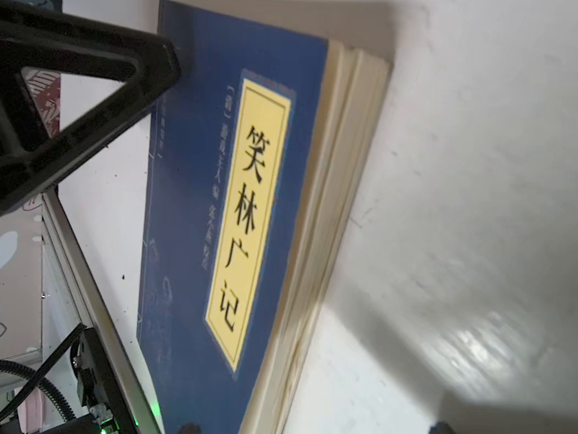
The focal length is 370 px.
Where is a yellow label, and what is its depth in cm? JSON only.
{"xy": [260, 136], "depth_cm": 11.3}
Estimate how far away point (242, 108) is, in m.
0.120
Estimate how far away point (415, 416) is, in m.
0.105
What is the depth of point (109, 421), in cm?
28.8
